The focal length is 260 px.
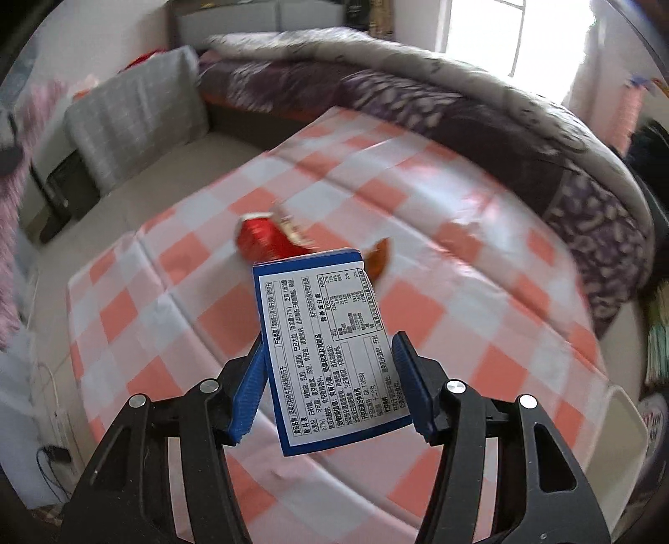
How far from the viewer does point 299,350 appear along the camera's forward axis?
0.337 ft

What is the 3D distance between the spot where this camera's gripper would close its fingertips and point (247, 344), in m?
0.115

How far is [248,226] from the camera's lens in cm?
23.5

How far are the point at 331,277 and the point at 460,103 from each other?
511 mm

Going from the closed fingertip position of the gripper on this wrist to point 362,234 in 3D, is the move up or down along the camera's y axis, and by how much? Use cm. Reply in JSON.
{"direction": "up", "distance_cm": 8.0}

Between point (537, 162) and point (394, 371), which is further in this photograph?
point (537, 162)

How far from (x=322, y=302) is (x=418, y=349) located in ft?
0.449

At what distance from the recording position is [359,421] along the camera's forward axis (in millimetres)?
89

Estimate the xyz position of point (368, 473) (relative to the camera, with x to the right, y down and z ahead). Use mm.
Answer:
(26, 150, 151)

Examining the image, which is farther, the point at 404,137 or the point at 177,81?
the point at 177,81

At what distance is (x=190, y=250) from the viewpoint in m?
0.271

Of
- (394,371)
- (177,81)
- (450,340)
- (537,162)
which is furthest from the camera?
(177,81)

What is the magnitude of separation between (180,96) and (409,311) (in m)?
1.320

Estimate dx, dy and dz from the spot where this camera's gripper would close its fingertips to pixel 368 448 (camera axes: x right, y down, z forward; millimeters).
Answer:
(25, 96, 34)

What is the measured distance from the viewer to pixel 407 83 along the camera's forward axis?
1.498 feet

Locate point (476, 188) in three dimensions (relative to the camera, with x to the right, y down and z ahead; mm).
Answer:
(223, -134, 347)

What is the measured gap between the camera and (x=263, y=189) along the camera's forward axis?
0.333m

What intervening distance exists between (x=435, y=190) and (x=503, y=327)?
0.208 meters

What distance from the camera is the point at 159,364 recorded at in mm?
192

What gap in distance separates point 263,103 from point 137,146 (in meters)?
0.696

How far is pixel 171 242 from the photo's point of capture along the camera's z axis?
277 mm

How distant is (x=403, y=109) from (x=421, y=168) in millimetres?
193

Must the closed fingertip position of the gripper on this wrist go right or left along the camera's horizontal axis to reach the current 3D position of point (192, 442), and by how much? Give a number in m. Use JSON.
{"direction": "left", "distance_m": 0.037}

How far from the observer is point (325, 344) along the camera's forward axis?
0.105m

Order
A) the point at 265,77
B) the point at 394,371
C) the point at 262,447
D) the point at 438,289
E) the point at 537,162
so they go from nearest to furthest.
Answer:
the point at 394,371, the point at 262,447, the point at 438,289, the point at 537,162, the point at 265,77

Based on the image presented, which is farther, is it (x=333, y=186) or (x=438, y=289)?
(x=333, y=186)

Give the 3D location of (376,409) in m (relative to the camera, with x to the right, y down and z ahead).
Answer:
(0.017, 0.054, 0.091)
